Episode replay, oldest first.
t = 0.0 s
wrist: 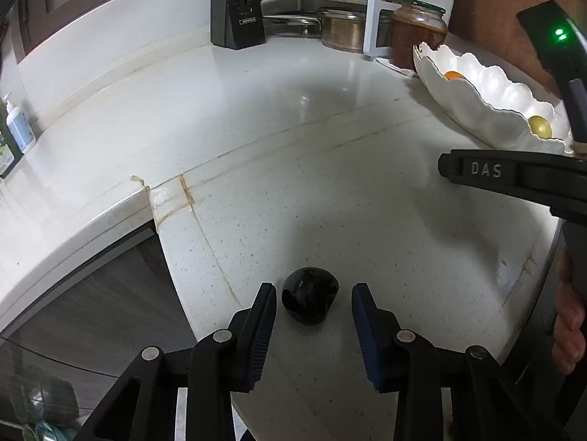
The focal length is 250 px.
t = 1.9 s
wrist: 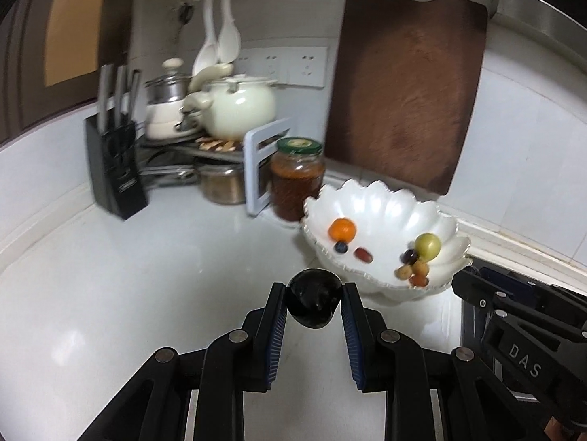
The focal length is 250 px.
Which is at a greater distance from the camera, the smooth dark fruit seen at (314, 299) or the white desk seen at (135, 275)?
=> white desk
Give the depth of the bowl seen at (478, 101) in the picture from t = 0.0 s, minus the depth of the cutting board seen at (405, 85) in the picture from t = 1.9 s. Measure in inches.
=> -7.2
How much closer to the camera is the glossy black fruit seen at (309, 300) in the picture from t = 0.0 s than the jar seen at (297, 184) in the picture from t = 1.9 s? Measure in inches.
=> 12.2
